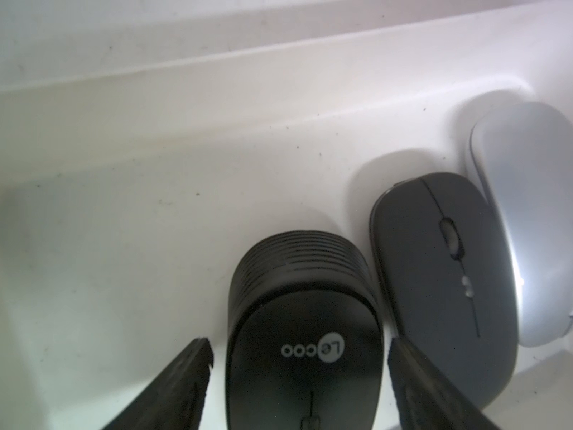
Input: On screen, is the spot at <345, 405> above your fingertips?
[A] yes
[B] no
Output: B
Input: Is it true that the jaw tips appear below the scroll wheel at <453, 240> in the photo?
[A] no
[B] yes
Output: B
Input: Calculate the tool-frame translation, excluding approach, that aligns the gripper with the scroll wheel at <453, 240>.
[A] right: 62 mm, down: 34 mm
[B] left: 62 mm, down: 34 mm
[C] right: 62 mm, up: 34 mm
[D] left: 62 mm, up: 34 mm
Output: C
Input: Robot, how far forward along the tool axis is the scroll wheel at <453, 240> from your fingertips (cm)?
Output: 2.1 cm.
